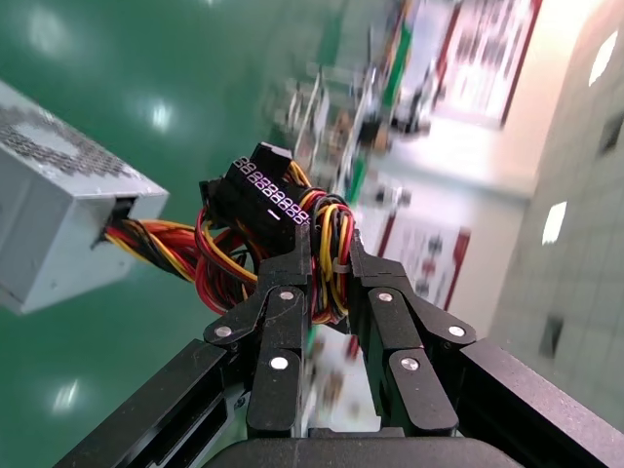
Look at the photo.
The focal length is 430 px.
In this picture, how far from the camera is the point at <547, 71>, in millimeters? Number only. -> 5046
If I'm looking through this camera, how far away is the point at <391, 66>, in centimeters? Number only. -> 448.4
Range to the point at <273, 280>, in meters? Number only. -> 0.121
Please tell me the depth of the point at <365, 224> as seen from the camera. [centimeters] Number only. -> 529.4
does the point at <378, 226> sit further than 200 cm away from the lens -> Yep
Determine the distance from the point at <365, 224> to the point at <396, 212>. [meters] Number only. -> 0.412
